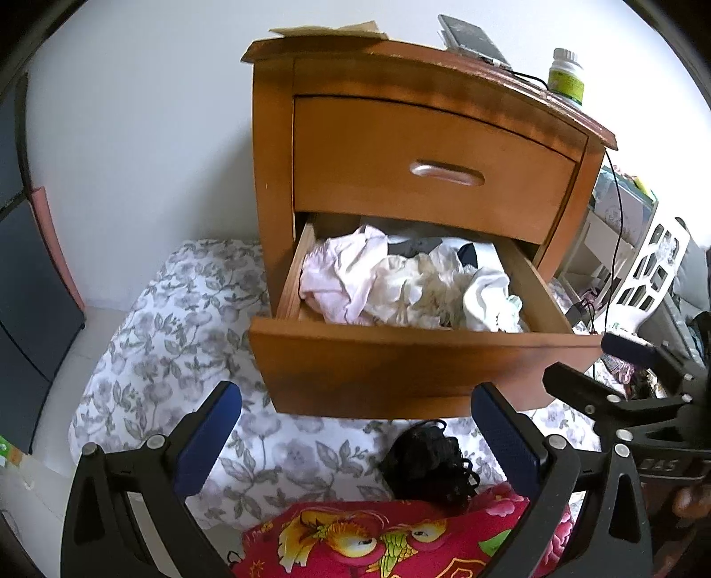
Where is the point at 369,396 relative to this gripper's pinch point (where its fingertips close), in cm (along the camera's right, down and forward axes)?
(1.5, 5.5, 12.8)

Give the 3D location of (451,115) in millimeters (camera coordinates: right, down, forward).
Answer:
(111, -216, 242)

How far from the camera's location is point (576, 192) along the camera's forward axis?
11.02 inches

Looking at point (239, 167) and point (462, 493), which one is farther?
point (239, 167)

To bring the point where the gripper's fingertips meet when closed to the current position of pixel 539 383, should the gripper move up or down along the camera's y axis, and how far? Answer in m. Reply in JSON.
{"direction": "down", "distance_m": 0.058}

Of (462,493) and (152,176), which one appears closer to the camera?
(462,493)

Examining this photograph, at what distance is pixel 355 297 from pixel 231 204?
1.985ft

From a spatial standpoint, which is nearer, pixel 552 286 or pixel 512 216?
pixel 512 216

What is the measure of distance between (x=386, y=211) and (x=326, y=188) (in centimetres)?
8.3

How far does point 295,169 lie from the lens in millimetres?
286

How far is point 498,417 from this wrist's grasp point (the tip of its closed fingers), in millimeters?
70

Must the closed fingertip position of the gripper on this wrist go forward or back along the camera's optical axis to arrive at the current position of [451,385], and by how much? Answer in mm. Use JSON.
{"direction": "forward", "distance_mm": 117}

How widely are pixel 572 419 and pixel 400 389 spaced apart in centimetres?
53.4

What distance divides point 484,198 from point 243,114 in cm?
58.8

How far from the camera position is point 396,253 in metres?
0.359

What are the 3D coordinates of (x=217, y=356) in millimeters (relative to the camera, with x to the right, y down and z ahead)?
(-274, 102, 490)

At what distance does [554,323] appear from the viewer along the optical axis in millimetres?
306

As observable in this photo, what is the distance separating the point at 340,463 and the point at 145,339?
0.497 m

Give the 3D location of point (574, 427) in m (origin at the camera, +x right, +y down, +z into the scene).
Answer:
(0.505, 0.280, 0.428)

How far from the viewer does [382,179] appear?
0.306 m

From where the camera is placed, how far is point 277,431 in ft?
1.347

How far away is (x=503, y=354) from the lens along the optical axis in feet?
0.711

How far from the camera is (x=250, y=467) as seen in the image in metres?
0.361

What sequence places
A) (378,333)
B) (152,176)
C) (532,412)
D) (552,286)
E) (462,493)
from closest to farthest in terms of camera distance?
(378,333) < (462,493) < (532,412) < (152,176) < (552,286)

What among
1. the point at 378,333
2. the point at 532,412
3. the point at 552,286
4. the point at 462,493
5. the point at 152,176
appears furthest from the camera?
the point at 552,286

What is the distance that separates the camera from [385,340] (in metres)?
0.203

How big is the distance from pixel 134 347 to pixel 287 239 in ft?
1.542
